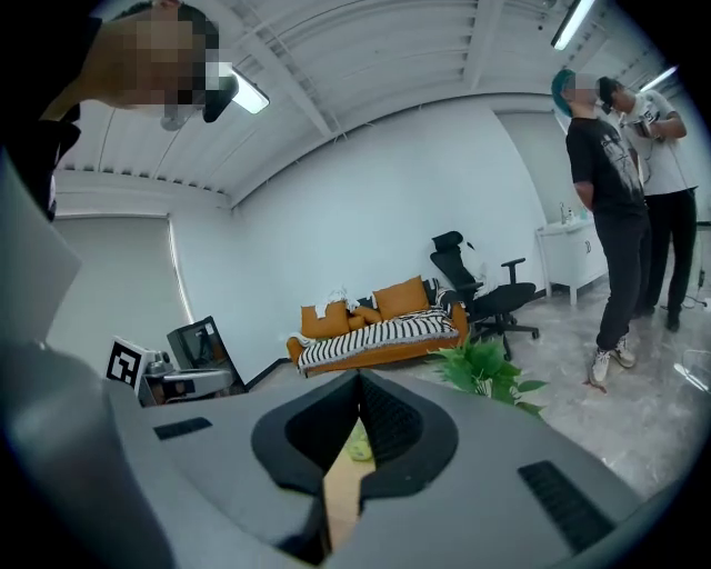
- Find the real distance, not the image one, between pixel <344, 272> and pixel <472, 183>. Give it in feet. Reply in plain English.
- 5.9 feet
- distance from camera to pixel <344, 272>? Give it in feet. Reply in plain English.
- 6.6 feet, roughly.
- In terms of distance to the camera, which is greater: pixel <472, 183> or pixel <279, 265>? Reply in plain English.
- It would be pixel <279, 265>.
